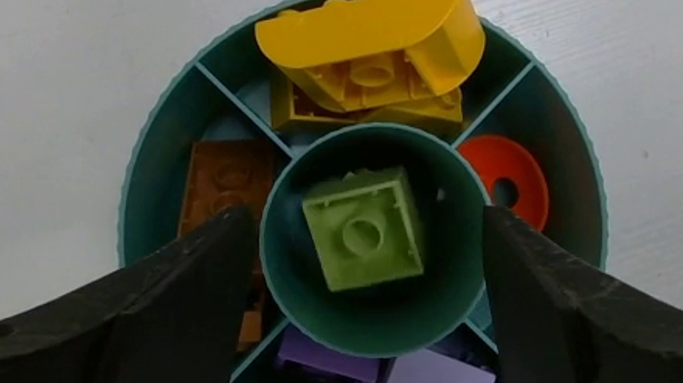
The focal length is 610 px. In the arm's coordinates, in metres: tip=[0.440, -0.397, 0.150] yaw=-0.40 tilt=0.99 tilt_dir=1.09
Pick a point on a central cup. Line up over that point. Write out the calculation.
Central cup: pixel (391, 318)
Spot straight below the gripper: (359, 218)
Gap right in the picture ~ 0.010 m
Gap up in the picture ~ -0.029 m
Picture right, in the arm's axes = (cos(yaw), sin(yaw)) = (cos(-0.40), sin(-0.40)) = (0.921, -0.389)
Picture up, in the arm's axes = (-sin(yaw), cos(yaw)) = (0.389, 0.921)
Move = gap right * picture right + gap up * picture up = 0.010 * (0.921, -0.389) + (-0.029) * (0.389, 0.921) = (-0.002, -0.031) m
Target = tip + move = (0.440, -0.397) + (-0.002, -0.031) = (0.438, -0.428) m
Length of the move = sqrt((-0.002)**2 + (-0.031)**2) = 0.031 m
Lined up already (within 0.02 m)? 0.031 >= 0.02, so no
